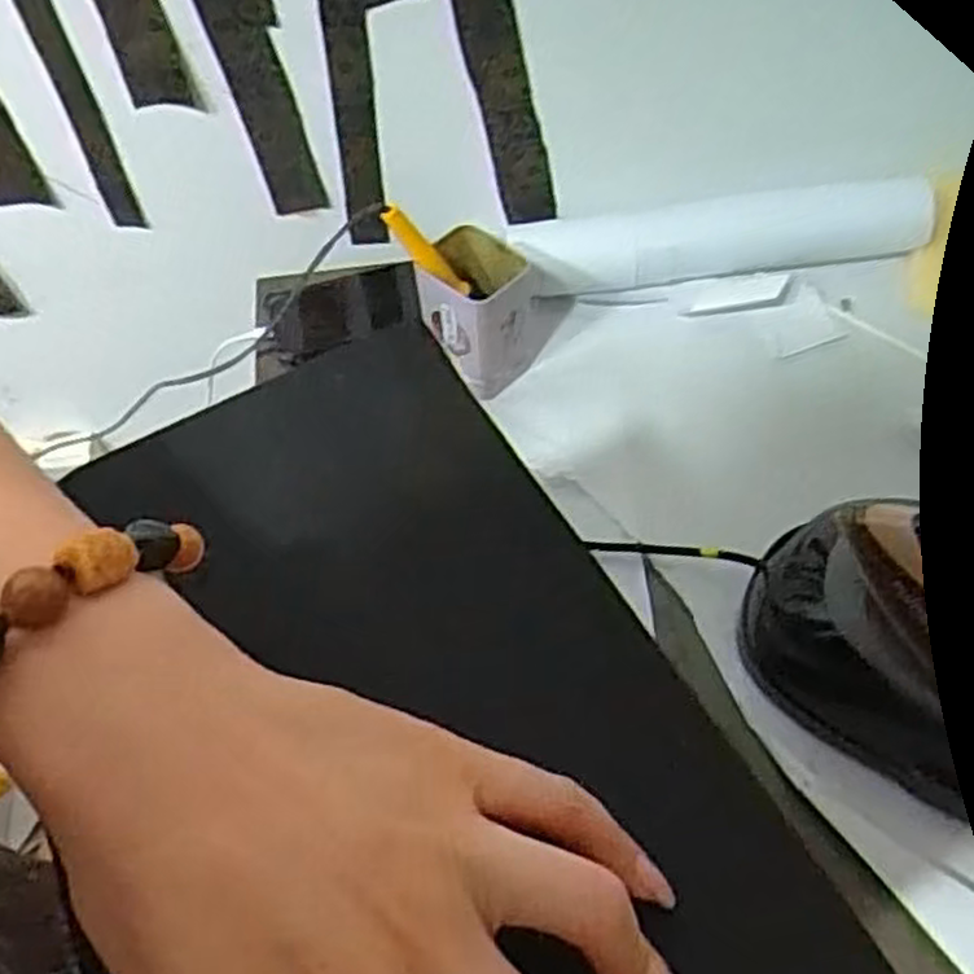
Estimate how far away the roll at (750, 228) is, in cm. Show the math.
Edge pixels: (530, 263), (935, 210)
Physical span: about 34.9 cm
Span in pixels = sqrt((935 - 530)^2 + (263 - 210)^2) = 408 px
Focal length: about 940 px
Distance = focal length * physical span / span in pixels = 940 * 34.9 / 408 = 80.4 cm
